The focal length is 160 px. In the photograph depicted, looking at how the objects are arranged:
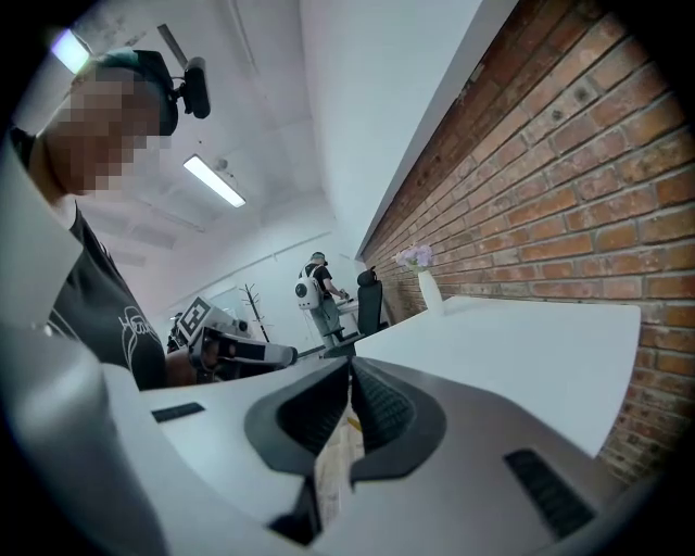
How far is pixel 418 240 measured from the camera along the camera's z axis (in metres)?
1.000

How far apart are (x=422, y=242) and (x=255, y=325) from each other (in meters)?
3.219

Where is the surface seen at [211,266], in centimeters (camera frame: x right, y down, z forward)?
(-300.8, -23.0, 294.9)

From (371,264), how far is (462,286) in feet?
5.982

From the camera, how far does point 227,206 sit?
2759mm

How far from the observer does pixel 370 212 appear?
1213 millimetres

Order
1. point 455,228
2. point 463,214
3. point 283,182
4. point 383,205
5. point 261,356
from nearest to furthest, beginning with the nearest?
1. point 261,356
2. point 463,214
3. point 455,228
4. point 383,205
5. point 283,182

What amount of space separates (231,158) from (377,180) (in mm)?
2295

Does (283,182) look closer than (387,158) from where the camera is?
No

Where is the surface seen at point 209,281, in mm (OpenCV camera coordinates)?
(-3047, 100, 2923)

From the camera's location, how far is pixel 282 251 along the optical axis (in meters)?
3.071

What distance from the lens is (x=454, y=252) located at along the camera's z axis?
0.715 m

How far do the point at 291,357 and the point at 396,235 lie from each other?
4.134 ft

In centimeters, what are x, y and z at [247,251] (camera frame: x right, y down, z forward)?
(-209.8, -52.7, 302.0)

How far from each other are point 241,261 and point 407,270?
125.19 inches

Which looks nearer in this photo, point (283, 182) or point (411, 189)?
point (411, 189)

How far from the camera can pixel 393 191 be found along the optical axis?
885mm

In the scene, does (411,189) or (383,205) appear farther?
(383,205)

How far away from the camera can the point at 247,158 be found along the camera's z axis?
1853mm

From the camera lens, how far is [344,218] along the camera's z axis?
7.547 feet

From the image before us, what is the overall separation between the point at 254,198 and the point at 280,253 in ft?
4.065

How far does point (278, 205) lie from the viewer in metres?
3.107

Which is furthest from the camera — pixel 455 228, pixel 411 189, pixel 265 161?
pixel 265 161
